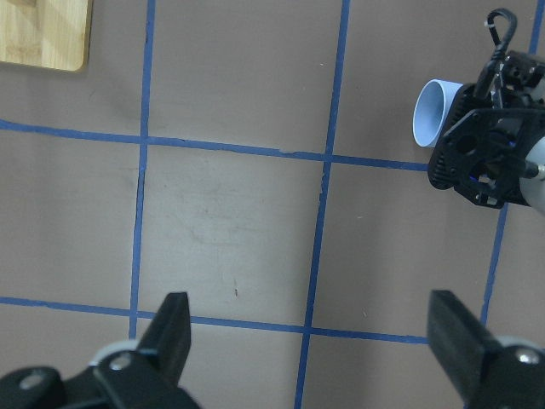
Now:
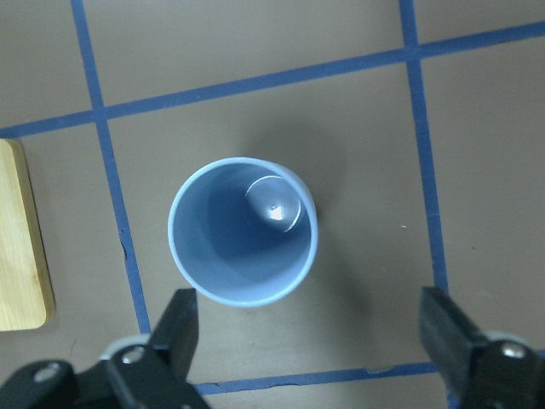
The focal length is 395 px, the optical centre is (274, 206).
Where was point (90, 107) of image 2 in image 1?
out of view
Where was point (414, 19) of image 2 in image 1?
out of view
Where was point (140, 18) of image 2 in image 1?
out of view
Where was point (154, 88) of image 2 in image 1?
out of view
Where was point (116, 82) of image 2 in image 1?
out of view
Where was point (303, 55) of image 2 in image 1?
out of view
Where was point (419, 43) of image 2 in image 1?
out of view
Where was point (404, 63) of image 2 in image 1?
out of view
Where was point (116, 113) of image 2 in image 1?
out of view
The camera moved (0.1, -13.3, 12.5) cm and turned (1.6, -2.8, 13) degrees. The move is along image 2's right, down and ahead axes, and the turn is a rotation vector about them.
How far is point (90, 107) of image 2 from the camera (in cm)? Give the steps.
Match in image 1: out of view, so can't triangulate
Depth ≈ 33.2 cm
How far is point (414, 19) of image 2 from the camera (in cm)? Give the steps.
Match in image 1: out of view, so can't triangulate
Depth ≈ 29.7 cm
